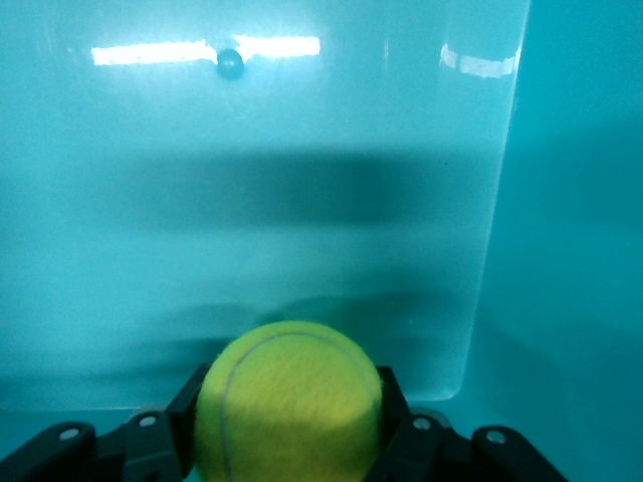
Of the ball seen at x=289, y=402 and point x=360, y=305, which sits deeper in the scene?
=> Point x=360, y=305
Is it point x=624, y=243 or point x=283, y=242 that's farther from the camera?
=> Point x=283, y=242
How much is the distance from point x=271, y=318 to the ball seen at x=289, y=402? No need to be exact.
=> About 6 cm
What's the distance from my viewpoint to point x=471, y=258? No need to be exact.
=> About 18 cm
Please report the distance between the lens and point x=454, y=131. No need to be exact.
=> About 16 cm
